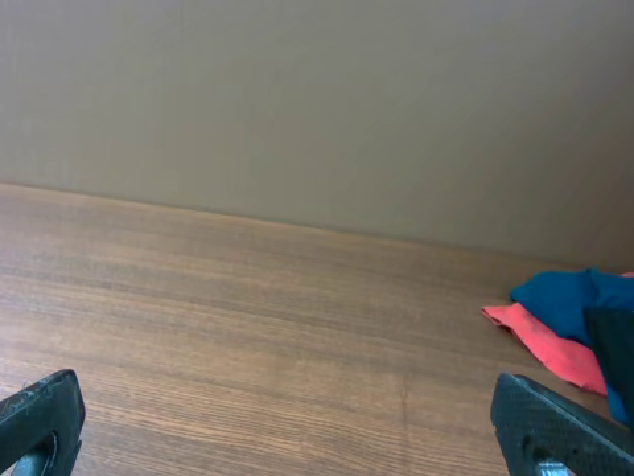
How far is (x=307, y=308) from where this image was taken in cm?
44.2

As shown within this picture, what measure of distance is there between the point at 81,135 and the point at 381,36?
426 millimetres

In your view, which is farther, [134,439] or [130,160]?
[130,160]

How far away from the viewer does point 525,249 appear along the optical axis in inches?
24.30

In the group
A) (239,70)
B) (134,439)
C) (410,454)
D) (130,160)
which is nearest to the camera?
(134,439)

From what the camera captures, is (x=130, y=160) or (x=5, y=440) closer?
(x=5, y=440)

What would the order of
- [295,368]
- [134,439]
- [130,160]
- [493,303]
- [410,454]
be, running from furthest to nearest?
[130,160], [493,303], [295,368], [410,454], [134,439]

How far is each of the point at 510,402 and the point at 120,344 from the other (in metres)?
0.346

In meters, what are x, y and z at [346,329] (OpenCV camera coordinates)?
(0.028, 0.089, 0.419)

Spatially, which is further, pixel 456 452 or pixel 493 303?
pixel 493 303

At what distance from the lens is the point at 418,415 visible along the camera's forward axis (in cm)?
33.5

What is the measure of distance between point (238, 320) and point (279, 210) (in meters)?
0.240

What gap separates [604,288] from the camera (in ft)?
1.517

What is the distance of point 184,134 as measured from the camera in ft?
1.886

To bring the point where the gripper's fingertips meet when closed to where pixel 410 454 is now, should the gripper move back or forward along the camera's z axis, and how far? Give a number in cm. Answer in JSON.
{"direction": "forward", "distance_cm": 20.7}

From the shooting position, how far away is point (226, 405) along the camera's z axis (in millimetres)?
318

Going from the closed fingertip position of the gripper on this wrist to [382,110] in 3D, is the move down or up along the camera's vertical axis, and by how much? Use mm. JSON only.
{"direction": "up", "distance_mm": 195}

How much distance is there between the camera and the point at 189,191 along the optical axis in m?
0.613

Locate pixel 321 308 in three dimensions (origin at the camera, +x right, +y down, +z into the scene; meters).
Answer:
(0.004, 0.073, 0.446)

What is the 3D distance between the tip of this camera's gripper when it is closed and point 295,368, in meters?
0.278

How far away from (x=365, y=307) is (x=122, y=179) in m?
0.402

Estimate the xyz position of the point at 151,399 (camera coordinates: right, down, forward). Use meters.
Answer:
(-0.123, 0.120, 0.312)

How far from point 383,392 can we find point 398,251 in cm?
26.3

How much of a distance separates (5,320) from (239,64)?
379 millimetres

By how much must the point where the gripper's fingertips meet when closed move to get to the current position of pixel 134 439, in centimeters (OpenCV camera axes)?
(-11.8, 10.1, 18.6)

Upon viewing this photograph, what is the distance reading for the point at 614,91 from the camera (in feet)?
1.691

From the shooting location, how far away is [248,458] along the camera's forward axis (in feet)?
0.923
